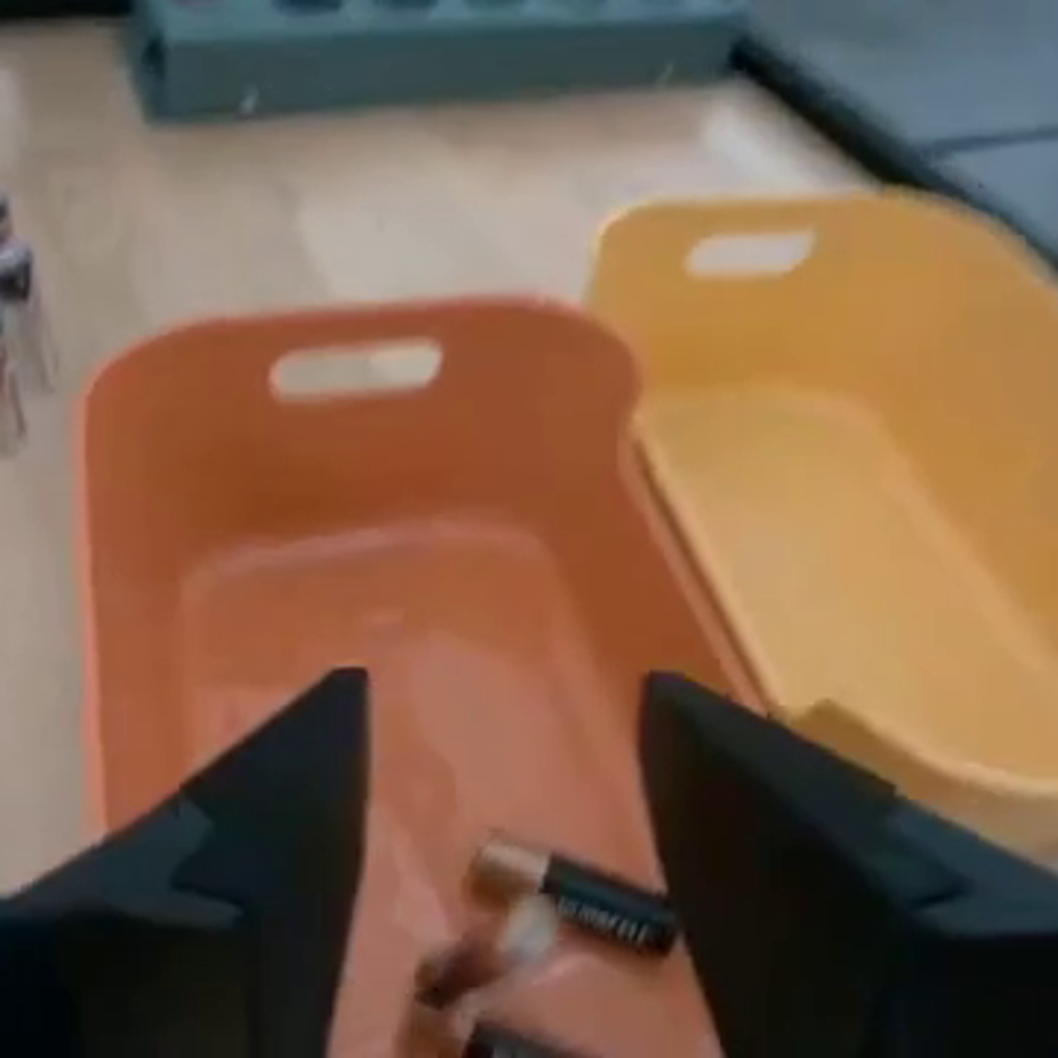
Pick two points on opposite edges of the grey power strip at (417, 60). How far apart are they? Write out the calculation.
True size ≈ 32.0 cm
Edge pixels: (130, 60), (727, 60)
Apparent size = 727 - 130 = 597 px
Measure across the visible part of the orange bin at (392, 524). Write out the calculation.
True size ≈ 16.1 cm
Edge pixels: (381, 310), (423, 949)
Apparent size = √((423 - 381)² + (949 - 310)²) = 640 px
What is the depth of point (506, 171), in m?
0.453
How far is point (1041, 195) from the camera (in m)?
2.272
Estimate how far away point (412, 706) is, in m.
0.261
